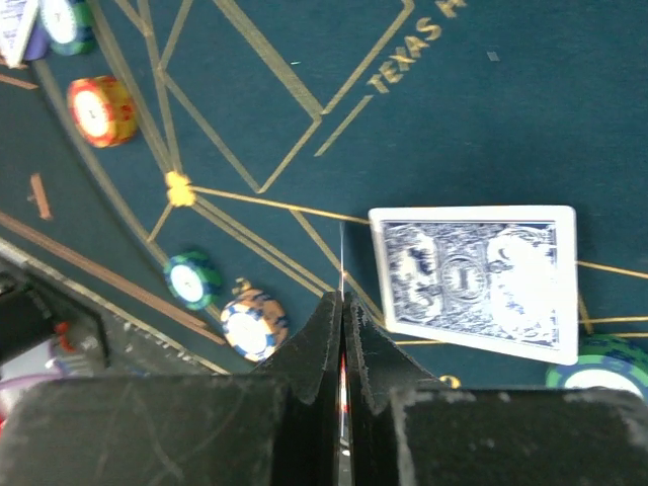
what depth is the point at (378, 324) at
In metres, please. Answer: 0.231 metres.
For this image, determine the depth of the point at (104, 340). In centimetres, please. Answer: 45.0 centimetres.
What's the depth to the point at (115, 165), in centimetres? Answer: 31.0 centimetres.
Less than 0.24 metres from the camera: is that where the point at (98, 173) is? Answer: No.
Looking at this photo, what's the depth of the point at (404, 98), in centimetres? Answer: 17.6 centimetres.
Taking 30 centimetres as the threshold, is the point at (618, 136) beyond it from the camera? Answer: No.
